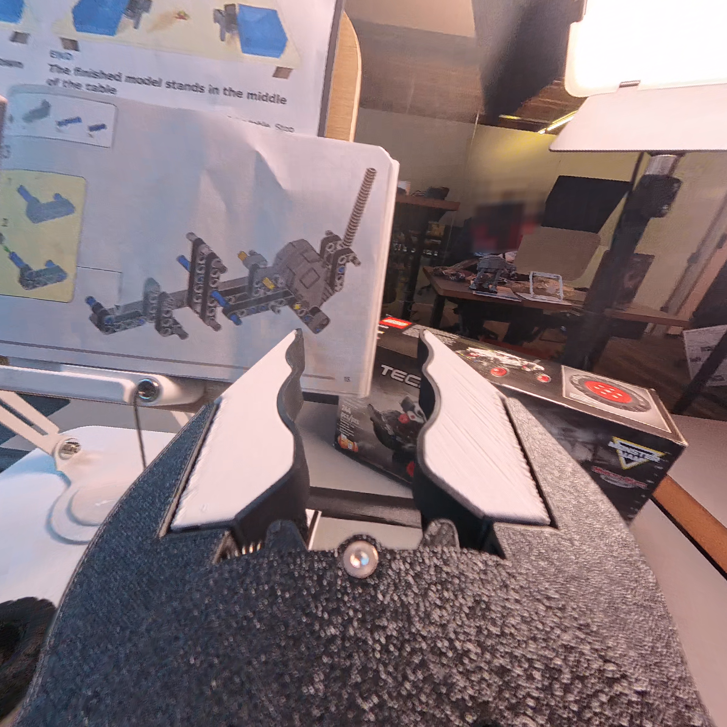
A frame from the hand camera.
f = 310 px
> How far off is the bright lamp @ (645, 43) from the surface at (320, 225) (cm)? Format: JSON
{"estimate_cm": 32.3}
> Is the surface at (320, 225) more distant from the camera than 8.8 centimetres? Format: JSON
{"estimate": true}
> Length of the straight line joining the surface at (503, 493) and the printed sheet @ (169, 67) (cm)? Format: JSON
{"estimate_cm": 23.6}
> camera to the printed sheet @ (169, 67) distance pls
In cm, please. Format: JSON
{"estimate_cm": 15.4}
